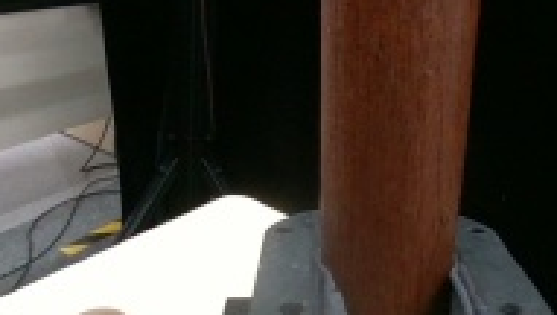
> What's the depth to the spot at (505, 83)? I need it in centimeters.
About 117.2 centimeters.
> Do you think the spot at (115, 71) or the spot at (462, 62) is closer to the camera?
The spot at (462, 62).
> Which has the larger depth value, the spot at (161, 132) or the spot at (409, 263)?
The spot at (161, 132).
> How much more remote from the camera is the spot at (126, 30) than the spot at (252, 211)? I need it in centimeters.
About 67.9 centimeters.
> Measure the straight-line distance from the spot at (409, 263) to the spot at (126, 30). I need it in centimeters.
About 135.7 centimeters.
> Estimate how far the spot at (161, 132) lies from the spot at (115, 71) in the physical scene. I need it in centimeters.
About 21.3 centimeters.
